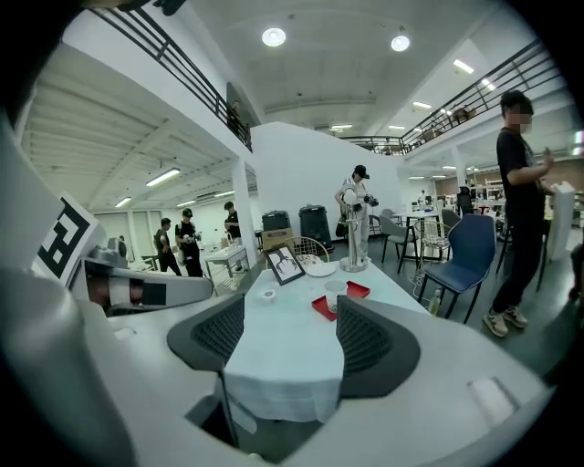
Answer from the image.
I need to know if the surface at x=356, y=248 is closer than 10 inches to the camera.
Nope
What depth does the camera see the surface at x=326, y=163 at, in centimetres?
315.8 centimetres
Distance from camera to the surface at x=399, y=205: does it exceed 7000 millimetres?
Nope
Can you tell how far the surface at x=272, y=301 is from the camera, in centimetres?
48.7 centimetres
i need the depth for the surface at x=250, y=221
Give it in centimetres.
285.5 centimetres
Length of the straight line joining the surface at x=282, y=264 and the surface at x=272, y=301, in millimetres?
227 millimetres
